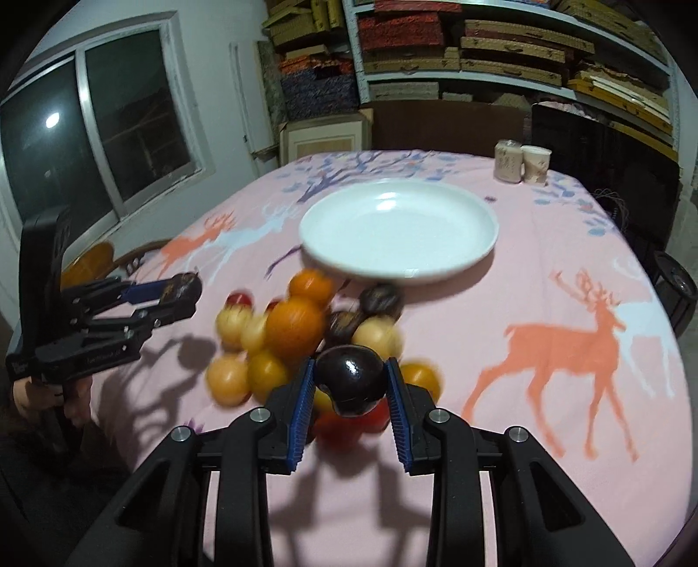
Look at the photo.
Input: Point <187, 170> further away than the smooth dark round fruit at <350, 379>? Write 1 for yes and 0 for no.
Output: 1
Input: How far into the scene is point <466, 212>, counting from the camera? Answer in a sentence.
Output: Its depth is about 0.351 m.
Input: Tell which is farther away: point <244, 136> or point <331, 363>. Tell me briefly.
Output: point <244, 136>
